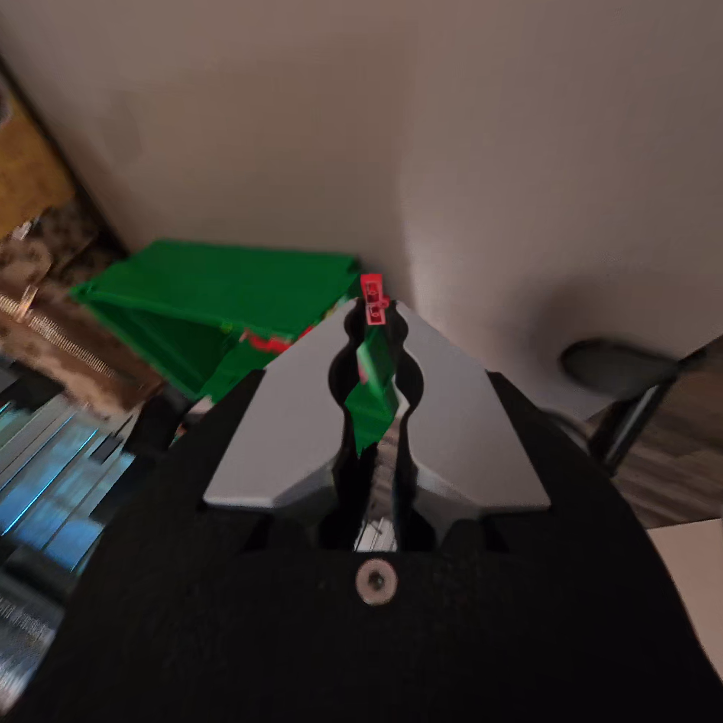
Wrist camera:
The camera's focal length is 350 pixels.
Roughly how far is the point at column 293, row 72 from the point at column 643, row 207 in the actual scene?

20.7 centimeters

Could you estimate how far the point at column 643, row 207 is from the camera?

17.2 centimeters

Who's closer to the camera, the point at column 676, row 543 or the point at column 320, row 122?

The point at column 320, row 122

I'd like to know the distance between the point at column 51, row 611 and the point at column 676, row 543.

632.6 centimeters

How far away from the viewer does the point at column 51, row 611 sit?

449.4 centimeters

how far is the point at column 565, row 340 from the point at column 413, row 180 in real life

17.0 centimeters

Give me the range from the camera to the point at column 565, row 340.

26.9 centimeters

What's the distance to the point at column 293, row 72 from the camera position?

19.2 centimeters

